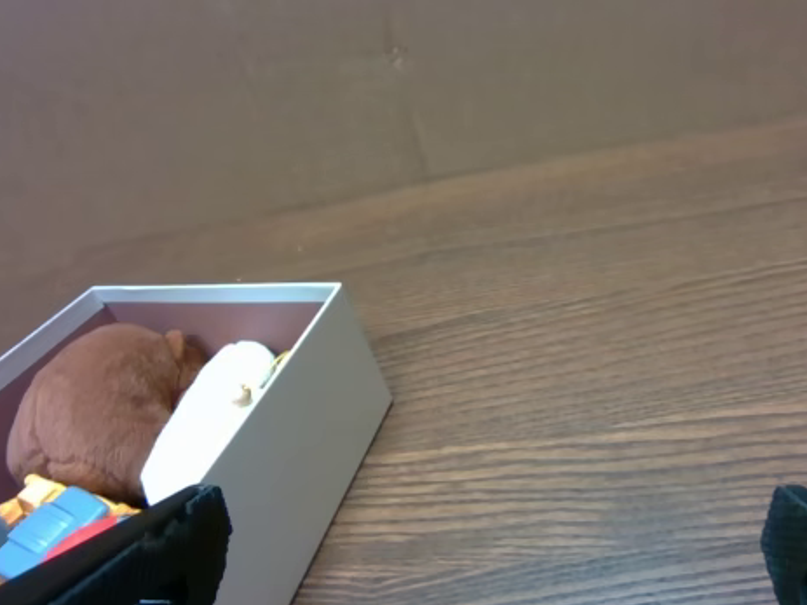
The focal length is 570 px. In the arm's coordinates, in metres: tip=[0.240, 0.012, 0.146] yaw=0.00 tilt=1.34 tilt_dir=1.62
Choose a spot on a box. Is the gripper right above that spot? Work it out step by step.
Box: at (281, 471)
Spot straight below the gripper: below the image
Error right in the image ≈ -0.118 m
Error up in the image ≈ 0.103 m
Image right, in the arm's axes = (cos(yaw), sin(yaw)) = (cos(0.00), sin(0.00)) = (1.000, 0.000)
Image up, in the arm's axes = (-sin(yaw), cos(yaw)) = (0.000, 1.000)
Move = error right * image right + error up * image up = -0.118 * (1.000, 0.000) + 0.103 * (0.000, 1.000) = (-0.118, 0.103) m
Target = tip + move = (0.240, 0.012) + (-0.118, 0.103) = (0.122, 0.115) m
Length of the move = sqrt((-0.118)^2 + 0.103^2) = 0.157 m
Lined up (within 0.02 m)? 0.157 >= 0.02, so no
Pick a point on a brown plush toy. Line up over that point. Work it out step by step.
Brown plush toy: at (107, 389)
Spot straight below the gripper: below the image
Error right in the image ≈ -0.228 m
Error up in the image ≈ 0.157 m
Image right, in the arm's axes = (cos(yaw), sin(yaw)) = (cos(0.00), sin(0.00)) = (1.000, 0.000)
Image up, in the arm's axes = (-sin(yaw), cos(yaw)) = (0.000, 1.000)
Move = error right * image right + error up * image up = -0.228 * (1.000, 0.000) + 0.157 * (0.000, 1.000) = (-0.228, 0.157) m
Target = tip + move = (0.240, 0.012) + (-0.228, 0.157) = (0.012, 0.169) m
Length of the move = sqrt((-0.228)^2 + 0.157^2) = 0.277 m
Lined up already (within 0.02 m)? 0.277 >= 0.02, so no
